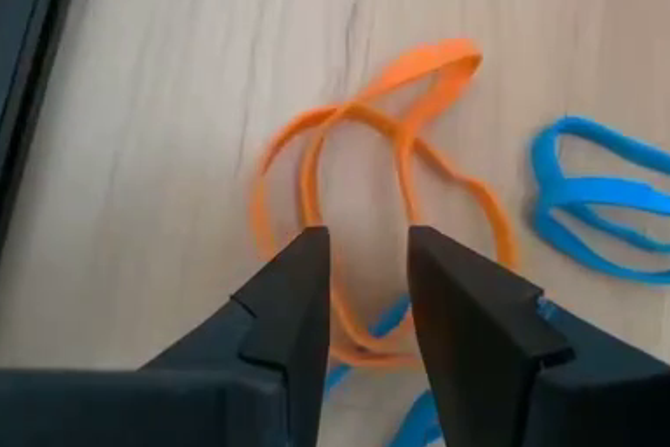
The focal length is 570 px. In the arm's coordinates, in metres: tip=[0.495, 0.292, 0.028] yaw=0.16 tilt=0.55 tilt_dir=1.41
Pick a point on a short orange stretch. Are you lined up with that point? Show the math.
Short orange stretch: pixel (449, 60)
Going straight down, the gripper lands at: (350, 261)
Error right in the picture ≈ 0.025 m
Error up in the picture ≈ 0.049 m
Picture right, in the arm's axes = (cos(yaw), sin(yaw)) = (cos(0.16), sin(0.16)) = (0.987, 0.159)
Picture up, in the arm's axes = (-sin(yaw), cos(yaw)) = (-0.159, 0.987)
Move = error right × picture right + error up × picture up = 0.025 × (0.987, 0.159) + 0.049 × (-0.159, 0.987) = (0.017, 0.052) m
Target = tip + move = (0.495, 0.292) + (0.017, 0.052) = (0.512, 0.344) m
Distance to move = √(0.017² + 0.052²) = 0.055 m
Lined up (within 0.02 m)? 0.055 ≥ 0.02, so no
